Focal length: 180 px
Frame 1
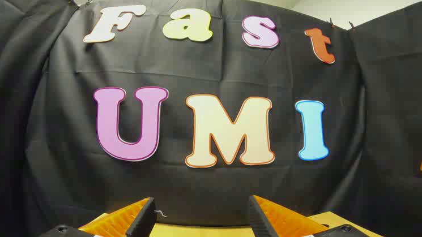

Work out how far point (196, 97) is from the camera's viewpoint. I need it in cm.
I'd say 65.7 cm.
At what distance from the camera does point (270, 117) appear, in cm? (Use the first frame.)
Point (270, 117) sits about 67.0 cm away.
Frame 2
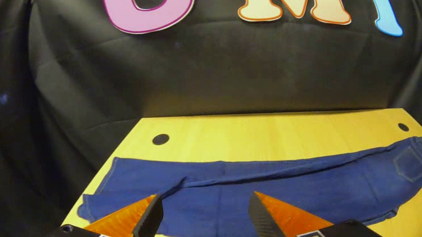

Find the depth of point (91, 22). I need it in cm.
The camera is 38.9 cm from point (91, 22).
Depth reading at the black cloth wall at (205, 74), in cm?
I'd say 49.4 cm.
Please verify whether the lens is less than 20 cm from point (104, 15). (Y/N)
N.
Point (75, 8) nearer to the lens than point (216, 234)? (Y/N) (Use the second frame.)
N.
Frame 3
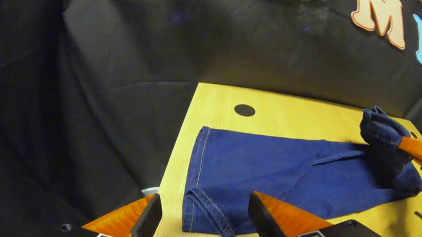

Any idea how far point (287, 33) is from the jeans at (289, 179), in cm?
It comes to 39.4 cm.
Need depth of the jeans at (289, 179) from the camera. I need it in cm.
Its depth is about 26.9 cm.
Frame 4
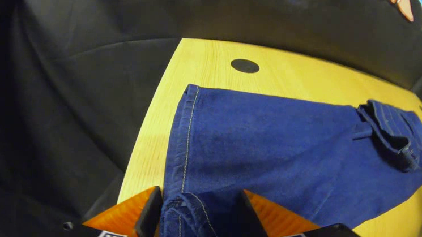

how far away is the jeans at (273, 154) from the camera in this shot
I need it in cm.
Somewhere near 17.8 cm.
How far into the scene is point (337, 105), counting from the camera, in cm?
Estimated at 25.6 cm.
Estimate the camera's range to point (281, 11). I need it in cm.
Depth: 31.4 cm.
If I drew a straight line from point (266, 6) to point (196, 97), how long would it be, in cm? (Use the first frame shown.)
Straight line: 68.0 cm.
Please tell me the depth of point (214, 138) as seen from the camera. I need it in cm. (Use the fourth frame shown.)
Estimated at 19.1 cm.
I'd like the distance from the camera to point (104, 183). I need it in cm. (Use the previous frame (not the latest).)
About 60.2 cm.
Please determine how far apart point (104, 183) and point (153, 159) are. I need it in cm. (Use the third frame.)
approx 26.0 cm
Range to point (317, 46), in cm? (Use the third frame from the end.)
About 39.3 cm from the camera.
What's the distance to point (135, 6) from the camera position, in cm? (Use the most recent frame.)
Maybe 30.2 cm.
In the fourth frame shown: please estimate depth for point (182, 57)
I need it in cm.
33.2 cm.
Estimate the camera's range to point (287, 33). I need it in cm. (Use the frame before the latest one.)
I'd say 39.5 cm.
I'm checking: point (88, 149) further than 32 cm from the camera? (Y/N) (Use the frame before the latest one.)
Y.
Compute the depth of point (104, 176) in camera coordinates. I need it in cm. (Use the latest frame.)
Depth: 59.9 cm.
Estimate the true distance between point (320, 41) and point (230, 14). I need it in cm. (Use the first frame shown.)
It comes to 48.8 cm.
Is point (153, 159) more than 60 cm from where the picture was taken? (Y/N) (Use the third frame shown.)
Y.
